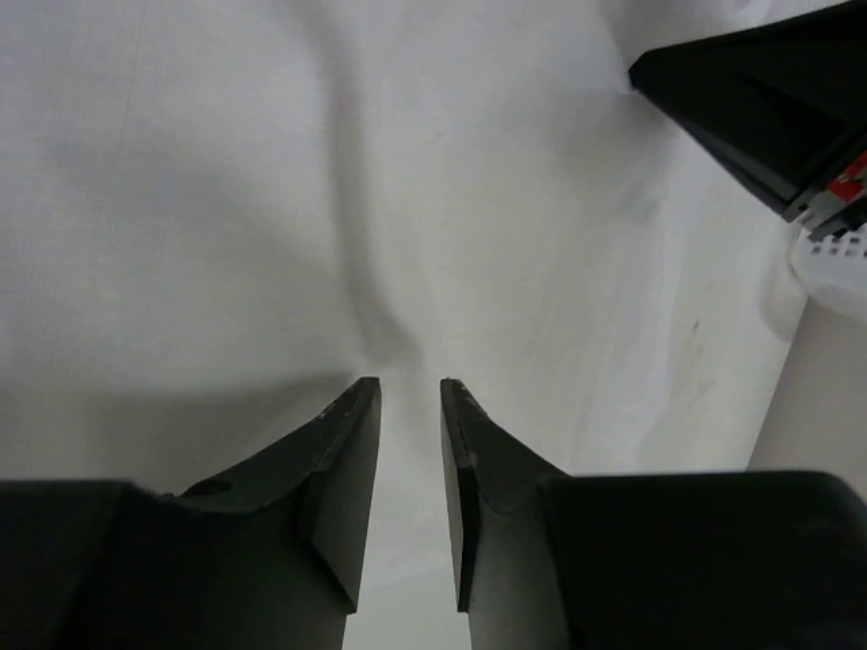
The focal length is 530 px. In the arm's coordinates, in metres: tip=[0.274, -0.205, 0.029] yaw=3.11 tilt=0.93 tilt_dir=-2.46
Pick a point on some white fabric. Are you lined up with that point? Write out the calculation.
White fabric: pixel (272, 202)
Where the gripper would land if it went straight down: (367, 374)
Offset right in the picture ≈ -0.028 m
Offset up in the picture ≈ 0.053 m
Picture right, in the arm's axes = (cos(yaw), sin(yaw)) = (cos(3.11), sin(3.11)) = (-1.000, 0.032)
Picture up, in the arm's axes = (-sin(yaw), cos(yaw)) = (-0.032, -1.000)
Move = offset right × picture right + offset up × picture up = -0.028 × (-1.000, 0.032) + 0.053 × (-0.032, -1.000) = (0.026, -0.054) m
New position = tip + move = (0.274, -0.205) + (0.026, -0.054) = (0.300, -0.259) m
Distance to move = √(0.026² + (-0.054)²) = 0.060 m
Lined up (within 0.02 m)? 0.060 ≥ 0.02, so no
